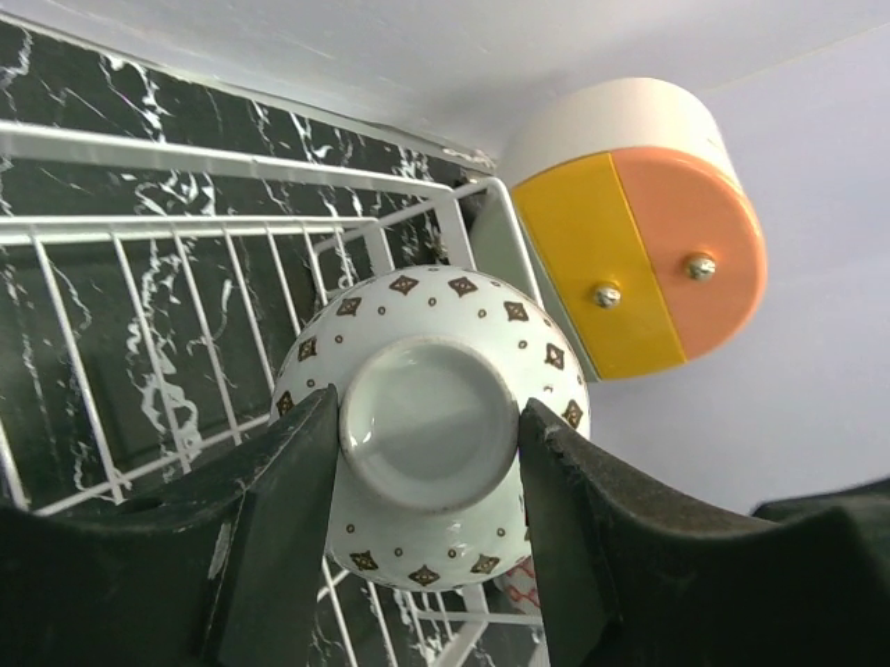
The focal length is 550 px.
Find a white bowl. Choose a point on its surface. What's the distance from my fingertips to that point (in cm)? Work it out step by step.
Where the fingertips would meet: pixel (428, 406), depth ≈ 14.9 cm
White bowl: pixel (445, 313), depth ≈ 16.2 cm
Ahead = object depth − fingertip depth = 16.2 − 14.9 = 1.3 cm
Right of the fingertips ≈ 0.5 cm
Down from the fingertips ≈ -2.6 cm
Straight-line distance = √(ahead² + right² + down²) = √(1.3² + 0.5² + (-2.6)²) = 2.9 cm
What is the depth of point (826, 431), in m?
0.64
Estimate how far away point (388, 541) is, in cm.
15.2
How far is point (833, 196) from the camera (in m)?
0.61
